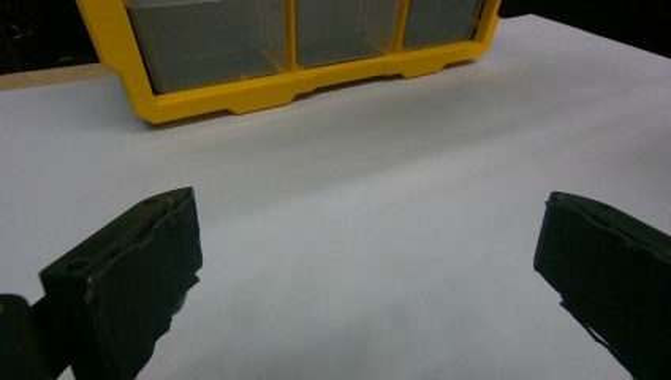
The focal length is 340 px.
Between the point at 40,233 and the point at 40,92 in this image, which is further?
the point at 40,92

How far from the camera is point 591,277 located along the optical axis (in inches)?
2.89

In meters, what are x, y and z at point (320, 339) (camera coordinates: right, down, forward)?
(-0.007, 0.070, 0.162)

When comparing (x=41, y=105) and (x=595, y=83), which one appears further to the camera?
(x=595, y=83)

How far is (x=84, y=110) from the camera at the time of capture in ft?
0.973

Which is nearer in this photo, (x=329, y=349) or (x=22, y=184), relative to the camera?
(x=329, y=349)

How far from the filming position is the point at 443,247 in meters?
0.207

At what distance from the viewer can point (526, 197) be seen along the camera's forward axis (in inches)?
9.69

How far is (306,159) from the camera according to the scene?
0.264 metres

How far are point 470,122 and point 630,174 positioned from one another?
131 millimetres

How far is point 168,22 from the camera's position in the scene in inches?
9.76

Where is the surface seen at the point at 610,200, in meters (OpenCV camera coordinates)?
(0.201, 0.007, 0.249)

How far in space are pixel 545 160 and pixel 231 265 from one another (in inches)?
10.07

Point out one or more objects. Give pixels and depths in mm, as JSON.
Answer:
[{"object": "cabinet", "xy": [261, 89], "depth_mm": 301}]

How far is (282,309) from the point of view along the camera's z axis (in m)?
0.172

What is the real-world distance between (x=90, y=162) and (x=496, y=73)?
42.1 centimetres

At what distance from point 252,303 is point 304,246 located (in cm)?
4.4

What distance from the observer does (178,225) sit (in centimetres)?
8.0
